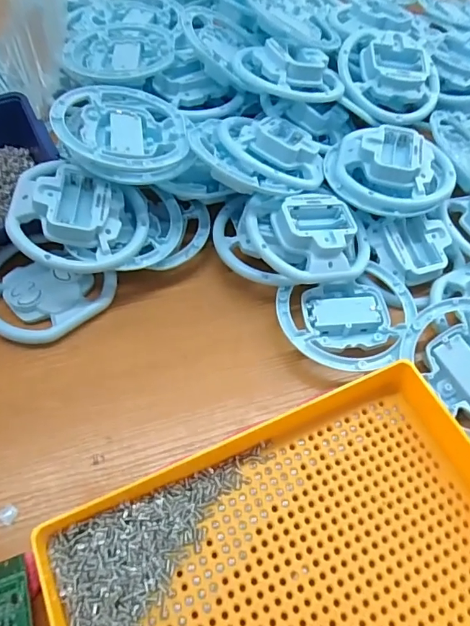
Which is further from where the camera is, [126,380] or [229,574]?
[126,380]

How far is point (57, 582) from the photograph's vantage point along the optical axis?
0.242m

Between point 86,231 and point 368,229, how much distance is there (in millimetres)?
228

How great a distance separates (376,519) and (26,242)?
296mm

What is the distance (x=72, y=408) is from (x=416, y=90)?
413 mm

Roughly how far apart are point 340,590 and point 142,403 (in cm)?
17.0

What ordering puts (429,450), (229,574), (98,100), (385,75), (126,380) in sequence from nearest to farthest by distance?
(229,574)
(429,450)
(126,380)
(98,100)
(385,75)

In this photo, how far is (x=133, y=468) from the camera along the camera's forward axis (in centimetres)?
30.9

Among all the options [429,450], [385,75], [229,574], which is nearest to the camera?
[229,574]

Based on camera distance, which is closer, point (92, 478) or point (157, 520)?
point (157, 520)

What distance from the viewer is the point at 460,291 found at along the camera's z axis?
1.264 feet

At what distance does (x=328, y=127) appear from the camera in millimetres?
449

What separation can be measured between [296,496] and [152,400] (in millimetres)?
121

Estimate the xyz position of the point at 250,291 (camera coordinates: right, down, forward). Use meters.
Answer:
(0.013, -0.018, 0.396)

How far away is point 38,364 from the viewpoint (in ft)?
1.143

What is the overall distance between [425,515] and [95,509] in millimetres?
192

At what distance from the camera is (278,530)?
272 mm

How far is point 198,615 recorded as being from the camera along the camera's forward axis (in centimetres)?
24.8

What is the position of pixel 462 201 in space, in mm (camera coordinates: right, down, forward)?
(203, -100, 424)

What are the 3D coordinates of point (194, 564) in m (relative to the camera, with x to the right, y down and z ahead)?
(-0.022, 0.139, 0.261)

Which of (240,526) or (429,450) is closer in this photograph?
(240,526)

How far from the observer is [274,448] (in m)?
0.300

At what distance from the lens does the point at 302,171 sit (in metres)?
0.394
